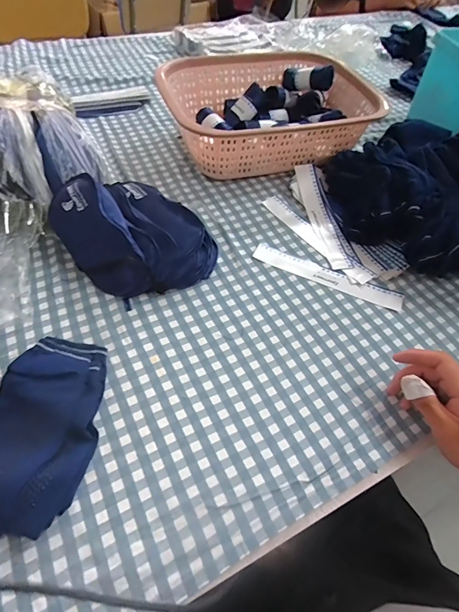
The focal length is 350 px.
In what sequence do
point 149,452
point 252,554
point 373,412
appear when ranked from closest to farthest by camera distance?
point 252,554 < point 149,452 < point 373,412

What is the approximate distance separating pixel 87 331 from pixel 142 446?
158 millimetres

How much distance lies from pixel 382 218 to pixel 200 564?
478 mm

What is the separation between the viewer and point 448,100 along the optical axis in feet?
2.324

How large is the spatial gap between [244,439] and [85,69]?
0.904 metres

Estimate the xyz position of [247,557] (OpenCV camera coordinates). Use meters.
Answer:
(0.016, 0.222, 0.310)

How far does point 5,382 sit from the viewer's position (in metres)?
0.366

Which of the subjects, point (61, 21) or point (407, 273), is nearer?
point (407, 273)

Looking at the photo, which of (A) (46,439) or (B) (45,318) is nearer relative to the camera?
(A) (46,439)

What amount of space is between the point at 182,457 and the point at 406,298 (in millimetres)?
368

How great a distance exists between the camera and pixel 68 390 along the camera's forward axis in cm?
35.7

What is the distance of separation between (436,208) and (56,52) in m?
0.940

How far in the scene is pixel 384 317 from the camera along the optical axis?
0.475 metres

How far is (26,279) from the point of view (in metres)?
0.457

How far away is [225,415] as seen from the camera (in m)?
0.382

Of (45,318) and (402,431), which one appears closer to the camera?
(402,431)

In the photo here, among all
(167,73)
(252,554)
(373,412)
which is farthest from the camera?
(167,73)

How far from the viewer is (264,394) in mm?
400

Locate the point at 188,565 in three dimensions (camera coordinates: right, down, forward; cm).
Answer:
(-3.6, 22.5, 30.4)

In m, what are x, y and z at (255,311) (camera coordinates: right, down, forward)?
(0.035, 0.007, 0.466)

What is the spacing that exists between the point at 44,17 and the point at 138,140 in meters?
0.936

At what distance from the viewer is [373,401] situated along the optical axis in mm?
404

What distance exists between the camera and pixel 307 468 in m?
0.356
